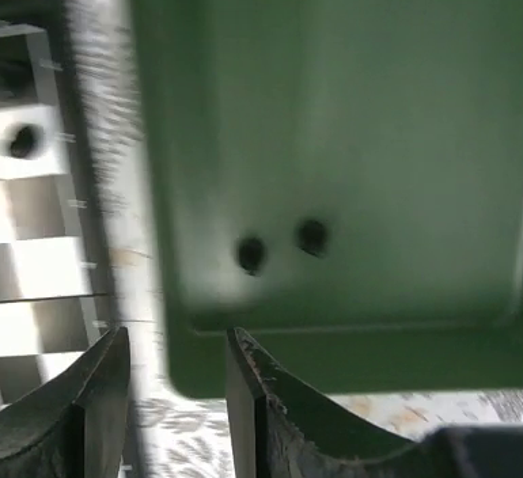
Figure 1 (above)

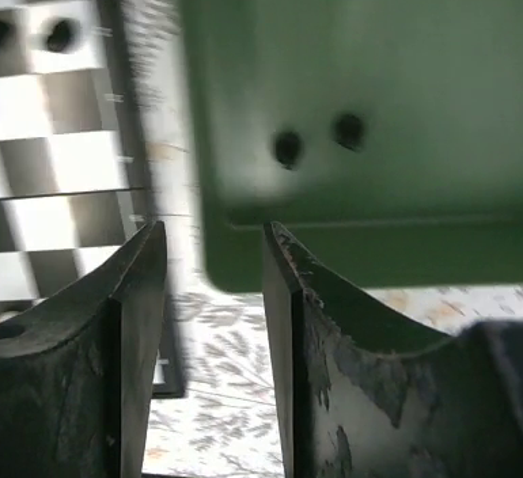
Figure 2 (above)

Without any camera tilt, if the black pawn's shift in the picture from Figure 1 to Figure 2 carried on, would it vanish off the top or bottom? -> Top
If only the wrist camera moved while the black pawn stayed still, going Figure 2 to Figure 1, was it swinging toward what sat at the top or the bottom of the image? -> The top
